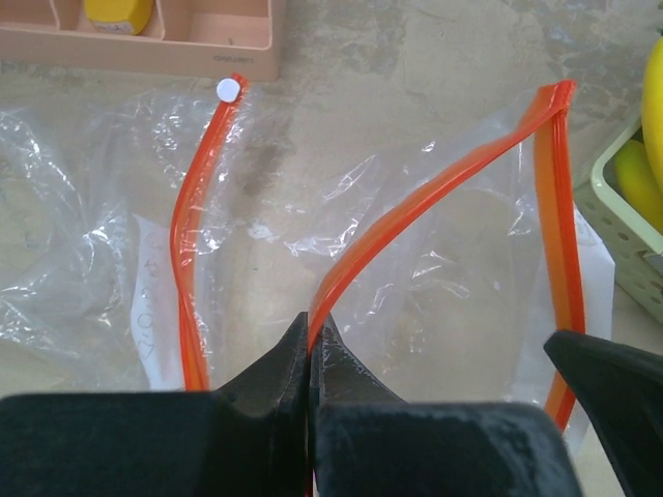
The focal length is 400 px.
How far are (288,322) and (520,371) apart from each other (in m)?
0.181

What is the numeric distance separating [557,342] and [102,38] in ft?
1.185

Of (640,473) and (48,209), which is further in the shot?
(48,209)

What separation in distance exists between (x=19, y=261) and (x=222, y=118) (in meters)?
0.203

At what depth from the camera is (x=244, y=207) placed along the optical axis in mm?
324

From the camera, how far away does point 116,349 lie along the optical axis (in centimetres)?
29.7

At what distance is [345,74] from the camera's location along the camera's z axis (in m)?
0.346

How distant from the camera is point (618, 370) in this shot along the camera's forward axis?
0.125m

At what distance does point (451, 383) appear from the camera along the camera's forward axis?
0.996 feet

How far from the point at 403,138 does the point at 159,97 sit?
209 millimetres

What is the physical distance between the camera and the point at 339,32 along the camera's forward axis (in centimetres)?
35.3

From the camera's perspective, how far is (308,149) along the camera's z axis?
33.3cm

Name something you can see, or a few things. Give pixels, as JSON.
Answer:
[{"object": "clear plastic zip-top bag", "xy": [445, 290]}]

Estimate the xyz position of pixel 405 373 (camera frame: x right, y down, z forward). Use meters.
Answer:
(0.052, 0.091, 0.304)

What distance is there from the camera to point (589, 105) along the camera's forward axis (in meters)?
0.344

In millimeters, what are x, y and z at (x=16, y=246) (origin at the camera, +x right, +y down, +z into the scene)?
(-254, -4, 315)

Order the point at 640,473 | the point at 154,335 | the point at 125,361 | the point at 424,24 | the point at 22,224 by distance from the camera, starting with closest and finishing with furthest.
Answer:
the point at 640,473 → the point at 154,335 → the point at 125,361 → the point at 22,224 → the point at 424,24

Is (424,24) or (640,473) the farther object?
(424,24)
